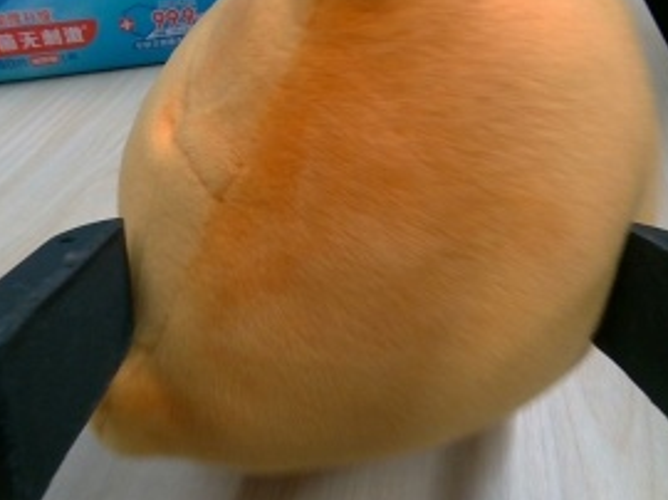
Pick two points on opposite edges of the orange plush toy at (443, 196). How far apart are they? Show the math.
Physical size ≈ 8.2 cm
Edges: (126, 162), (635, 218)
Size in pixels = √((635 − 126)² + (218 − 162)²) = 512 px
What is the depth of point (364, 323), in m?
0.07
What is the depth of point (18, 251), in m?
0.18
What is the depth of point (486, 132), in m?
0.07
